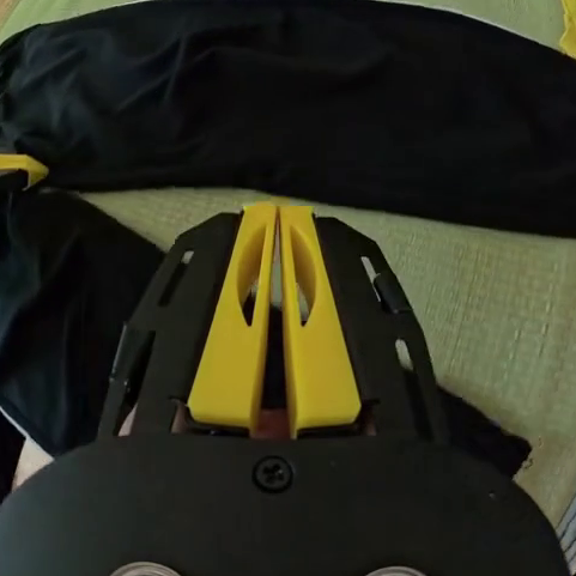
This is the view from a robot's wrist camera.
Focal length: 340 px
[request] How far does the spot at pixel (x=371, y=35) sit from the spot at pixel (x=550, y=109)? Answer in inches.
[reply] About 6.0 inches.
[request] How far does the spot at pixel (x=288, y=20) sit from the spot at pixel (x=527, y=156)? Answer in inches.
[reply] About 8.9 inches.
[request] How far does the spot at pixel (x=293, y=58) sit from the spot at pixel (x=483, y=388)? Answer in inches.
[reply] About 11.0 inches.
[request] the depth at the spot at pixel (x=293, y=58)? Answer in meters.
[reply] About 0.227 meters.
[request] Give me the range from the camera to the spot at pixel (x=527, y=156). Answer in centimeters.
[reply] About 18.8 centimeters.
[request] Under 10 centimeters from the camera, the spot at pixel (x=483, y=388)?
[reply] No.
